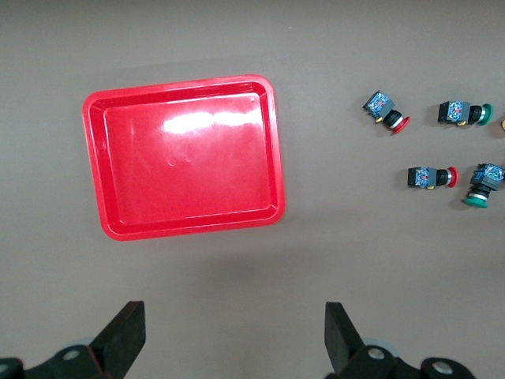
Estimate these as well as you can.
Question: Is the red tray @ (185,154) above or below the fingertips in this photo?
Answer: above

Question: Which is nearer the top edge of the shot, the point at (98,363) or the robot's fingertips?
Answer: the robot's fingertips

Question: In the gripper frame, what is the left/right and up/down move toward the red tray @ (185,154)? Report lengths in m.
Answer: 0.118 m left, 0.098 m up

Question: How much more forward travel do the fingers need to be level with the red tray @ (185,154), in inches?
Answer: ~15.9 in

